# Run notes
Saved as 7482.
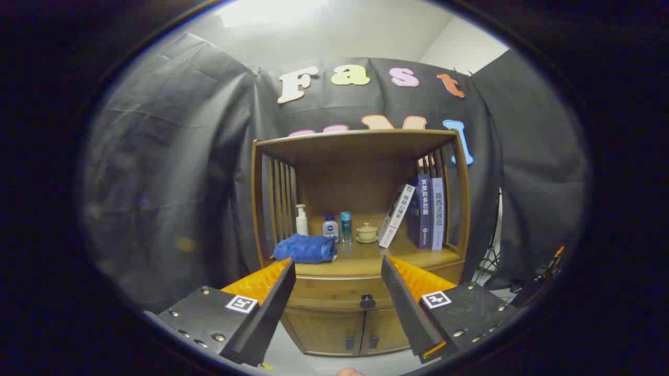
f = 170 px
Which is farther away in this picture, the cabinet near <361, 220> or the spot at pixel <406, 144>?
cabinet near <361, 220>

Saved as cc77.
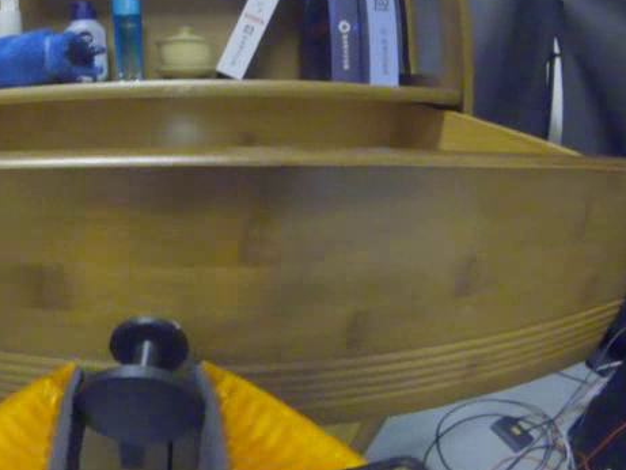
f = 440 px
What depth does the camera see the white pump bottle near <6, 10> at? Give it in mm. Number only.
418

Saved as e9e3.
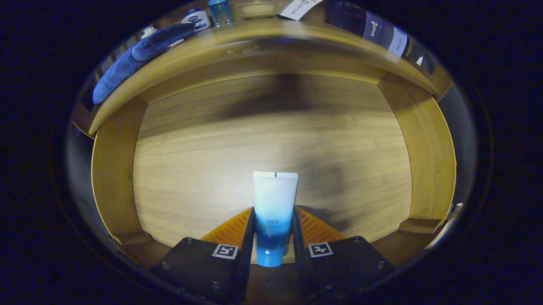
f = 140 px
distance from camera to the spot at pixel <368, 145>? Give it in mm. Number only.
157

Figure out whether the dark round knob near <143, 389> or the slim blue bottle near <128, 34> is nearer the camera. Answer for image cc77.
dark round knob

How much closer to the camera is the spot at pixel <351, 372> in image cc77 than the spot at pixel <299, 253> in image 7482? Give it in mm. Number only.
360

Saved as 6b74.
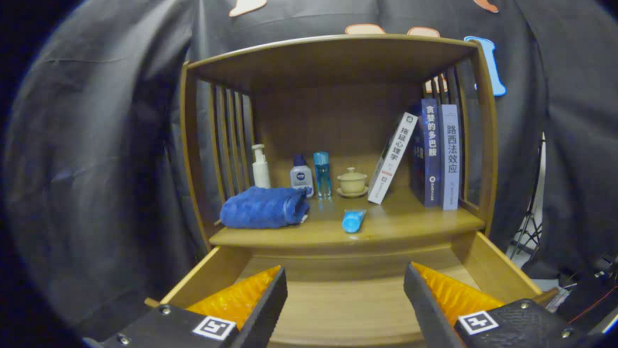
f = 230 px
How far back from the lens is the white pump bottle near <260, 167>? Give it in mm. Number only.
626

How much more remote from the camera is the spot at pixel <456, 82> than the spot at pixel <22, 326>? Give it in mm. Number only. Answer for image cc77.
244

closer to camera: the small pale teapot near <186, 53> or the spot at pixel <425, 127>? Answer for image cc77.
spot at pixel <425, 127>

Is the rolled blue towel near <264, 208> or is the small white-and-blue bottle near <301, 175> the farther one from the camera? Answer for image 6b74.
small white-and-blue bottle

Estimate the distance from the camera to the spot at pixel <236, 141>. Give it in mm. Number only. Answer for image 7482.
1054

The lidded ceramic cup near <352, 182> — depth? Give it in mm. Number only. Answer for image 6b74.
593

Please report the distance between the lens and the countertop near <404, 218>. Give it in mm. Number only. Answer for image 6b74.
421

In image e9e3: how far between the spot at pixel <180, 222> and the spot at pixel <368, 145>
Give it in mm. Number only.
279

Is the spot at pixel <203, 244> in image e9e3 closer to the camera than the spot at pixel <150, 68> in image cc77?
Yep

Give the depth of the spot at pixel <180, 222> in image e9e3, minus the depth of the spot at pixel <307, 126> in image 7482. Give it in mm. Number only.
-1056

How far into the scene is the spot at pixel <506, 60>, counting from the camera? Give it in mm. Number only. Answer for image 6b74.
546

